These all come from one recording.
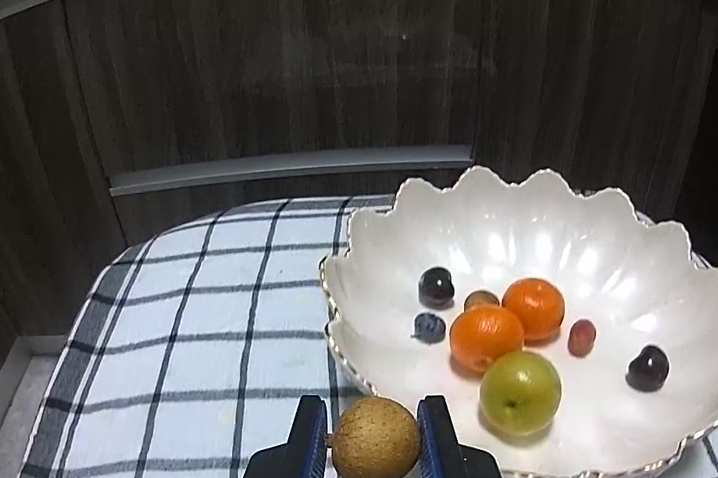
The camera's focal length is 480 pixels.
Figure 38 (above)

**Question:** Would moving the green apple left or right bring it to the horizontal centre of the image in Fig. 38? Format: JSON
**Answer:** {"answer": "left"}

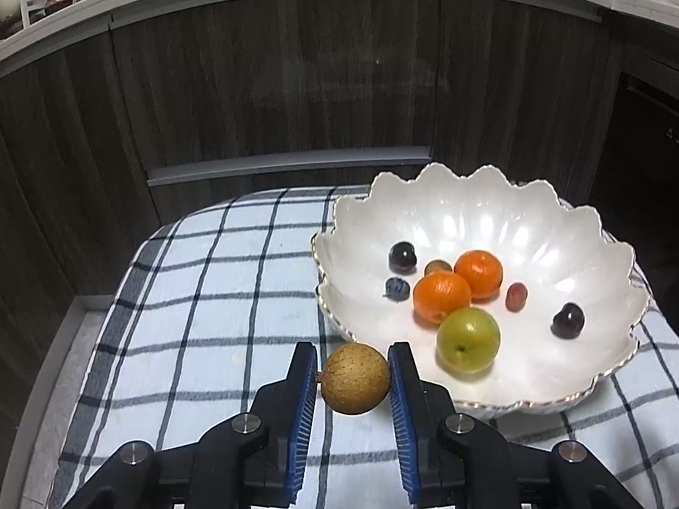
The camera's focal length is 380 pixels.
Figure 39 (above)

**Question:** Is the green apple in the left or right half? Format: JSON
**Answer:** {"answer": "right"}

